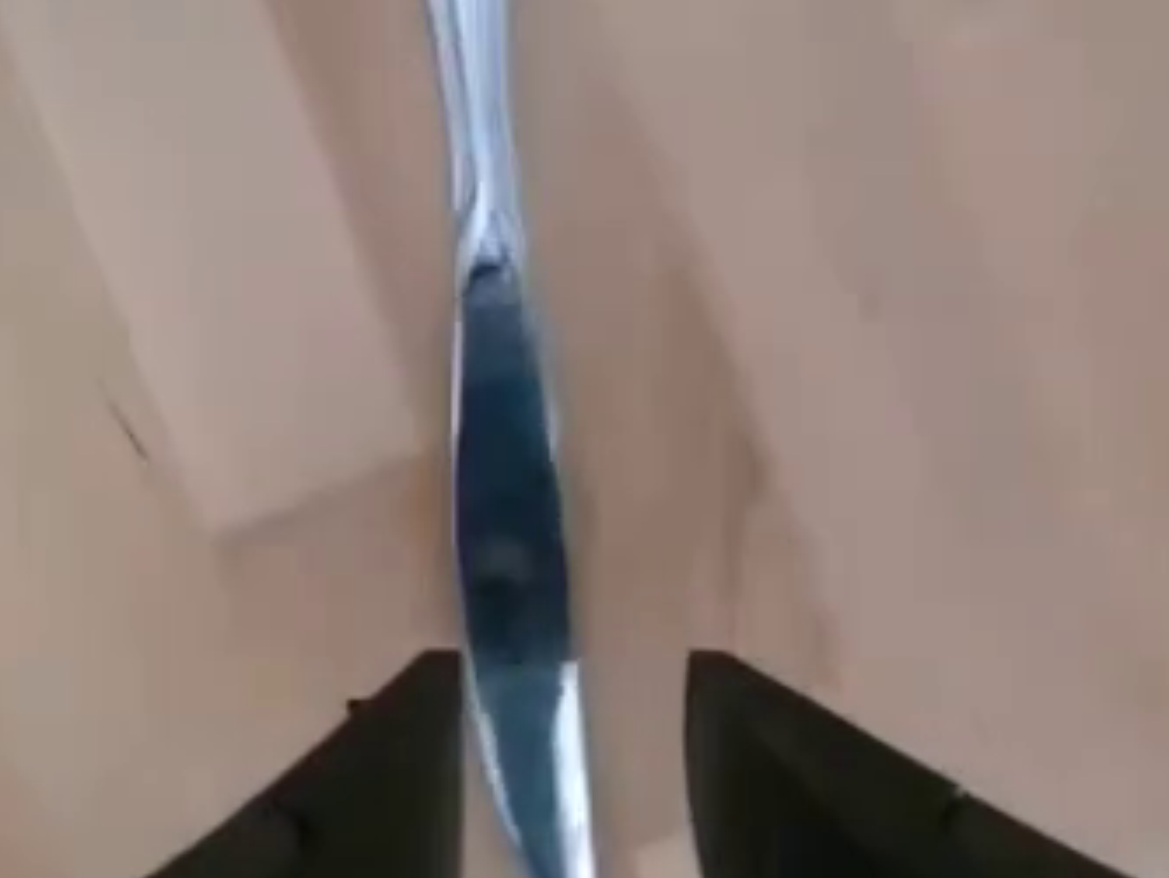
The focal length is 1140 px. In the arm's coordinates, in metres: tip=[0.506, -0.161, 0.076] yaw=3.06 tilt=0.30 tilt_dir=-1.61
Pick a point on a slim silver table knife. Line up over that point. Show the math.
Slim silver table knife: at (509, 536)
Spot straight below the gripper: (550, 625)
Gap right in the image ≈ -0.006 m
Gap up in the image ≈ 0.013 m
Image right, in the arm's axes = (cos(yaw), sin(yaw)) = (cos(3.06), sin(3.06)) = (-0.997, 0.082)
Image up, in the arm's axes = (-sin(yaw), cos(yaw)) = (-0.082, -0.997)
Move = gap right · image right + gap up · image up = -0.006 · (-0.997, 0.082) + 0.013 · (-0.082, -0.997) = (0.005, -0.013) m
New position = tip + move = (0.506, -0.161) + (0.005, -0.013) = (0.511, -0.174) m
Distance to move = √(0.005² + (-0.013)²) = 0.014 m
Lined up to begin with (within 0.02 m)? 0.014 < 0.02, so yes
